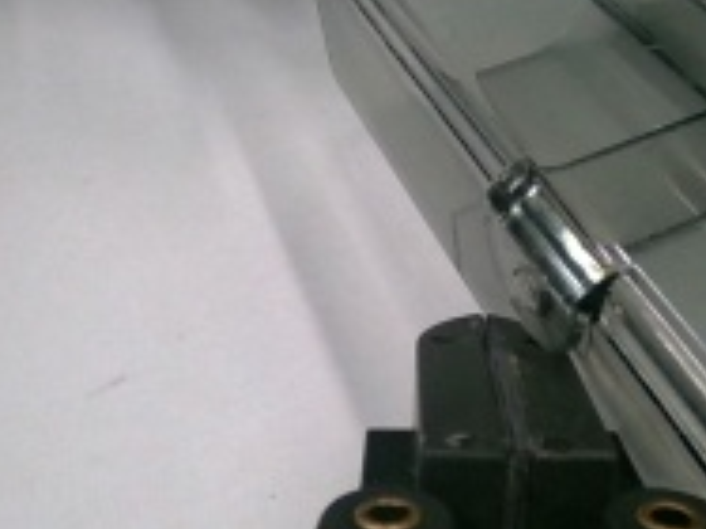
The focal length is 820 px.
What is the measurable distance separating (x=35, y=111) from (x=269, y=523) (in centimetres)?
12.8

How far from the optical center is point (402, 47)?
117mm

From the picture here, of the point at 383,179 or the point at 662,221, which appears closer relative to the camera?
the point at 662,221

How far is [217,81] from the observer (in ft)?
0.659

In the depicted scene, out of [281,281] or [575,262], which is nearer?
[575,262]

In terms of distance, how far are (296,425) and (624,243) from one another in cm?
6.6

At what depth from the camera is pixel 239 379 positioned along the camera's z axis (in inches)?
5.55

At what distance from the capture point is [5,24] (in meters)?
0.233

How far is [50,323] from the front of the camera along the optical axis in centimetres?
15.7

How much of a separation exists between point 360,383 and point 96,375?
47 mm

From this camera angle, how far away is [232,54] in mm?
207

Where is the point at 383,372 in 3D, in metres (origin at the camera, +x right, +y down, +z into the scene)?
(0.005, 0.018, 0.137)

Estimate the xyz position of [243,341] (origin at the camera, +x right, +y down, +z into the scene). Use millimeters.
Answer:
(-19, 14, 146)

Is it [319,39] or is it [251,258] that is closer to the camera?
[251,258]

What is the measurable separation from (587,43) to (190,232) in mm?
97

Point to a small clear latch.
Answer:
(556,255)

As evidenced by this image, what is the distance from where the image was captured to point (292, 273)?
0.510 ft

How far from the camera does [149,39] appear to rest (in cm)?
21.8
